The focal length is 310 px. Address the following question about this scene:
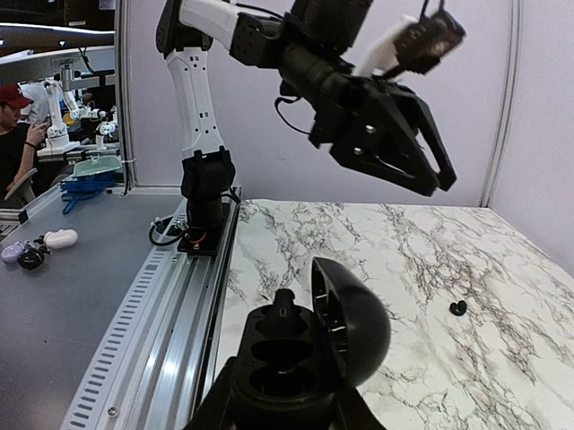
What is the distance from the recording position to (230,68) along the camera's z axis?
655mm

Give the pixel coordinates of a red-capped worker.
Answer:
(13, 121)

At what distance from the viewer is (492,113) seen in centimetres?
71.1

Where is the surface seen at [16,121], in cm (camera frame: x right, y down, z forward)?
(-142.3, -49.6, 120.1)

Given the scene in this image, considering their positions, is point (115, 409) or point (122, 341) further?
point (122, 341)

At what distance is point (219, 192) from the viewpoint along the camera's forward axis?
524 millimetres

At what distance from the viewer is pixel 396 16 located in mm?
605

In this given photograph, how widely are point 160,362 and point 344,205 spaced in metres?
0.537

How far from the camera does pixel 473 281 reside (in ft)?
1.478

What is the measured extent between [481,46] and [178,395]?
0.981 meters

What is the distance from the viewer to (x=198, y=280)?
0.438m

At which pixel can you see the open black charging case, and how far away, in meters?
(287, 367), 0.076 meters

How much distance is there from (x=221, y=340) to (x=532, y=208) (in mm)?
784

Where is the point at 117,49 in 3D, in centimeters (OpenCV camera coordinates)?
(-39.0, -39.2, 60.0)

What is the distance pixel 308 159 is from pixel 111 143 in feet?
2.730

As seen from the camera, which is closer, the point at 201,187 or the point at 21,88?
the point at 201,187

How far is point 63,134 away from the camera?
1050mm

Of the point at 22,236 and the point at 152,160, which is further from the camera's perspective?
the point at 152,160

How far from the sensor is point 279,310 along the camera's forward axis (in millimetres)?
94
